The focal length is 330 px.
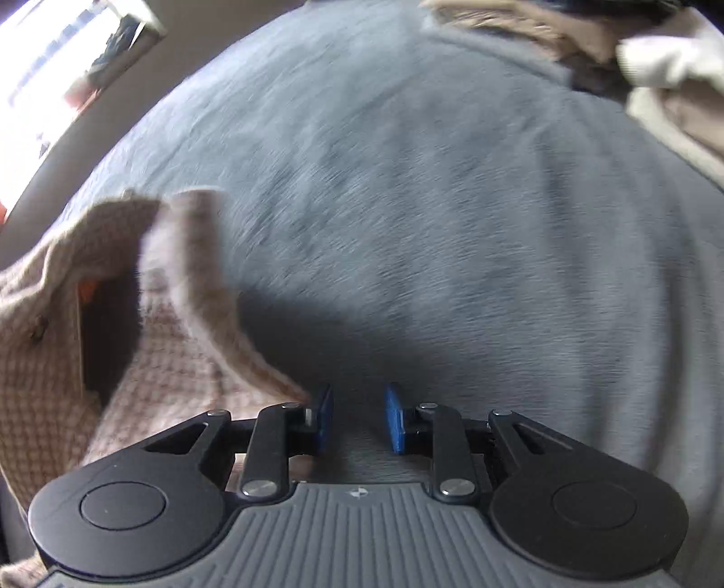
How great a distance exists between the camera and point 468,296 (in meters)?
0.190

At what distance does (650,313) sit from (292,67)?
53.1 cm

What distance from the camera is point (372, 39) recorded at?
380 mm

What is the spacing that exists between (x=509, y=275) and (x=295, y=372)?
0.142m

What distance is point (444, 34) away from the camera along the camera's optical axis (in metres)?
0.300

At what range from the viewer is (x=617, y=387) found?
13.9cm

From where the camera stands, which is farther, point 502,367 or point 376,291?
point 376,291

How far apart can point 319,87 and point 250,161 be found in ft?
0.442

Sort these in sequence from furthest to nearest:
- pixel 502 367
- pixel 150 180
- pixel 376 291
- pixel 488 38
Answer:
pixel 150 180, pixel 488 38, pixel 376 291, pixel 502 367

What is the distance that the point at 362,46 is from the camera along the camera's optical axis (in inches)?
14.76

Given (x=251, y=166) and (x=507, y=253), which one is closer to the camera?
(x=507, y=253)

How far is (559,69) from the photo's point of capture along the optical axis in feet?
0.710

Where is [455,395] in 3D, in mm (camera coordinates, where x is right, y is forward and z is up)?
(50, 169, -45)

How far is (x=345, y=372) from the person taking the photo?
194 millimetres

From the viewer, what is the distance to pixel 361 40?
0.390 m

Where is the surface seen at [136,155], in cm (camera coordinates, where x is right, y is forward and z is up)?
(-44.5, 51.4, 30.5)

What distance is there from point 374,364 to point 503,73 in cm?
31.3

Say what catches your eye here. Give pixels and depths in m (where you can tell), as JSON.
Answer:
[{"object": "sweater", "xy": [150, 317]}, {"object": "bedcover", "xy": [453, 226], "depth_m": 0.211}]
